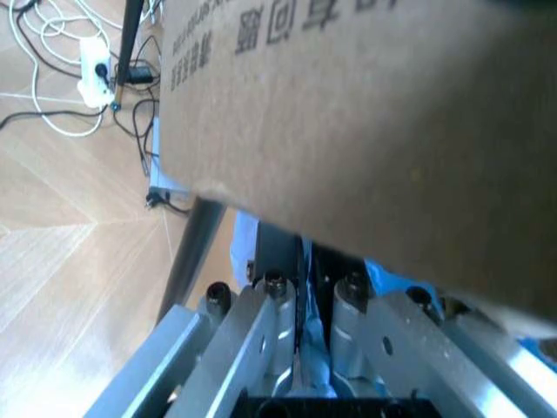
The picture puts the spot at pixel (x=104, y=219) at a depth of 34.5 inches.
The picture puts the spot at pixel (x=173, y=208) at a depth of 39.4 inches.
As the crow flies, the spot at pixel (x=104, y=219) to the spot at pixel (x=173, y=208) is 8.4 inches.
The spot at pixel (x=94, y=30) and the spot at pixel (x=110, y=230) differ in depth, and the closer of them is the spot at pixel (x=110, y=230).
